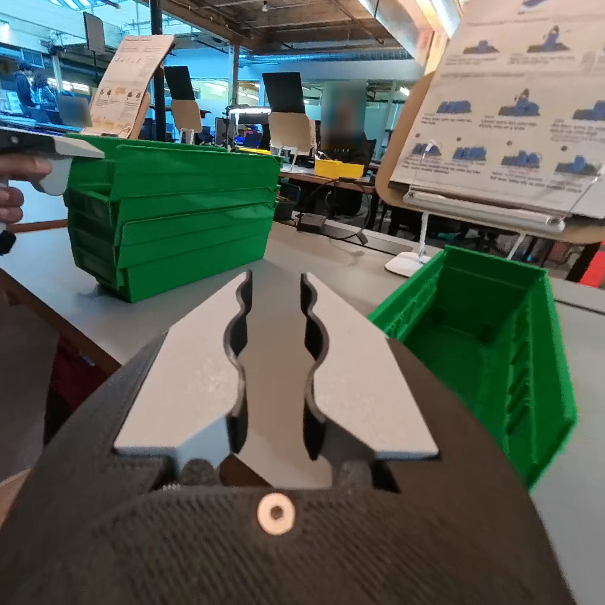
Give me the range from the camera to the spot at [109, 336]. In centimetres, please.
29.8 cm.
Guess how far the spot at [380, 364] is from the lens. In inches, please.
3.4 in.
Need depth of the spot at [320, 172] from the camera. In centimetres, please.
214.2 cm.
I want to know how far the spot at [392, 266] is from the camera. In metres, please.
0.613 m.
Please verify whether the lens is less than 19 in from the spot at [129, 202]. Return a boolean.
True
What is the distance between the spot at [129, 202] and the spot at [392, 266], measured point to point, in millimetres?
469 mm.
